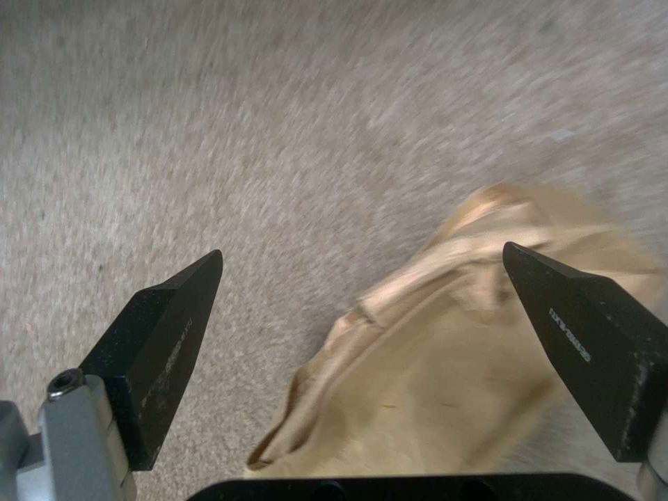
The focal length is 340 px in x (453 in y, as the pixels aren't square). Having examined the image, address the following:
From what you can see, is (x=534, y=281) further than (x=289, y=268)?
No

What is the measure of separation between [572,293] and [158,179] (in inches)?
9.34

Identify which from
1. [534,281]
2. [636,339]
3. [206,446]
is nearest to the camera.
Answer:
[636,339]

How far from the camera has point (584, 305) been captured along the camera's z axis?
0.083 m

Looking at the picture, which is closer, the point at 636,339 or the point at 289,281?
the point at 636,339

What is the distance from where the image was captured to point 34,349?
22.9 cm

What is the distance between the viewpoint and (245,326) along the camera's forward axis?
0.216 m

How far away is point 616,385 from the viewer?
0.246ft

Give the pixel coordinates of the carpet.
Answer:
(209, 104)

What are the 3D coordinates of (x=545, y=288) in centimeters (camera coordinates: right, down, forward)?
(6.1, 0.8, 9.7)

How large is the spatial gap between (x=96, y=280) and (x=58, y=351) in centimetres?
4.4

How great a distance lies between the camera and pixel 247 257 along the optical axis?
221 mm

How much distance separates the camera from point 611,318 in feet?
0.251

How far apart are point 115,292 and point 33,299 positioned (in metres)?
0.063

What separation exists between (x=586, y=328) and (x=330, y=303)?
14.3 centimetres

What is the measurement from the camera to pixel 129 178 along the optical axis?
0.232 metres

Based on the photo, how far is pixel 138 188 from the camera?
231mm

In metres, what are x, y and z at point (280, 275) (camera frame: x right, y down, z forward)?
(-0.036, 0.012, 0.217)

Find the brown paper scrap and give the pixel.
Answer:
(445,348)
